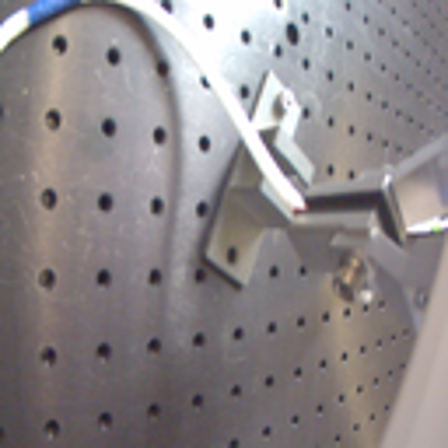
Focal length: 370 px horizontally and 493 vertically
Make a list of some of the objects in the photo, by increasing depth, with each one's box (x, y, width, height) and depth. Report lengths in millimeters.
- gray metal bracket: [206, 74, 109, 210]; 185 mm
- metal screw: [276, 88, 22, 28]; 201 mm

